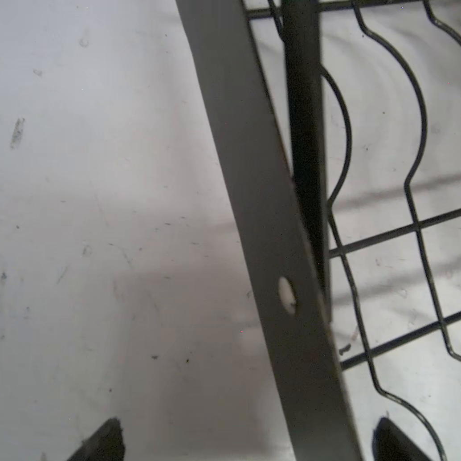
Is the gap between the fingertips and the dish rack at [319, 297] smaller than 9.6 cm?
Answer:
Yes
